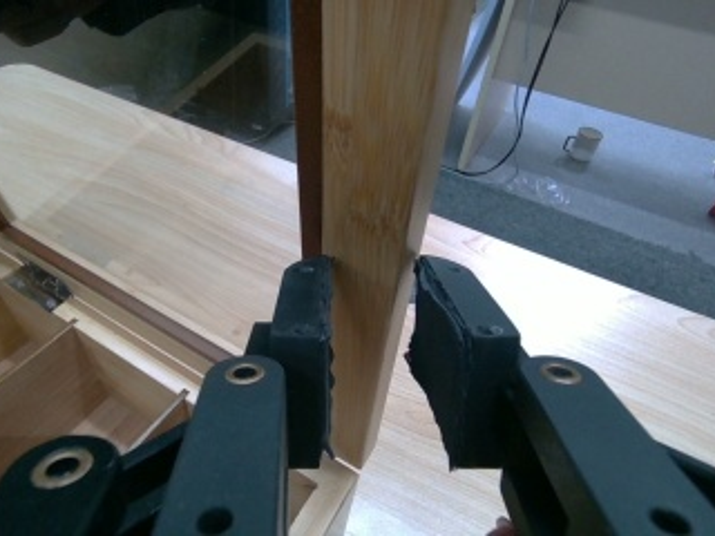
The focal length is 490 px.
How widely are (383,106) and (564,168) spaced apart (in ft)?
6.18

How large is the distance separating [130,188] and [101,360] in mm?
228

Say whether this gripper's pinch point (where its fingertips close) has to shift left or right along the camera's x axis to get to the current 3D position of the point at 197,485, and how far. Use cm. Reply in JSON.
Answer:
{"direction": "left", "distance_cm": 2.0}

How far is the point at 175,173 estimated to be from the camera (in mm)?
437

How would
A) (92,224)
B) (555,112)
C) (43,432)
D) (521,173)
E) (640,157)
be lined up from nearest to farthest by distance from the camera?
(43,432), (92,224), (521,173), (640,157), (555,112)

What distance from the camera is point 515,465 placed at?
3.00 inches

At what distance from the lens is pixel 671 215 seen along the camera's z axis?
5.391 feet

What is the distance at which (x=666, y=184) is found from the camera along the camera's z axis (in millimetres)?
1783

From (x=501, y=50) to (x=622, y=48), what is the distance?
30.4cm

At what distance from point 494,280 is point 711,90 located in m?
1.29

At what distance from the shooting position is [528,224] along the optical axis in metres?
1.53

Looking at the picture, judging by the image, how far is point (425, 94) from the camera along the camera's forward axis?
76 mm

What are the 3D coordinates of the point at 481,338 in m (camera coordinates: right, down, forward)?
(0.019, 0.011, 0.074)

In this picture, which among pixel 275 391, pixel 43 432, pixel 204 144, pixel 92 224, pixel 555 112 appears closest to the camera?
pixel 275 391

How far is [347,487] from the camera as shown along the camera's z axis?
181 mm

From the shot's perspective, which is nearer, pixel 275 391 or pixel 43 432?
pixel 275 391

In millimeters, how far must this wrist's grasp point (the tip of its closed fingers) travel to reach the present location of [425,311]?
21

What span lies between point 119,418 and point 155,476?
0.23 metres

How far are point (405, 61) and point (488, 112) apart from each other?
1669 millimetres

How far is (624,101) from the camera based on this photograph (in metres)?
1.38

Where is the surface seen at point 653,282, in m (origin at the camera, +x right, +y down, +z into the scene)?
(0.833, 0.041, 1.406)

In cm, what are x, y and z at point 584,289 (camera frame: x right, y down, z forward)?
(17.4, 1.6, 38.2)

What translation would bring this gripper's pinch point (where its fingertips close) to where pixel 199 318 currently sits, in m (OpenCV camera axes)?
(-0.110, 0.028, 0.212)

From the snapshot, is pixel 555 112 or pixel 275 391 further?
pixel 555 112

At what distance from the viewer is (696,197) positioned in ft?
5.71

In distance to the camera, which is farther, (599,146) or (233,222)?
(599,146)

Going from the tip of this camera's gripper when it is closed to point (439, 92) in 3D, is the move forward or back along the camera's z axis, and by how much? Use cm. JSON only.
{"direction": "back", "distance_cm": 3.6}
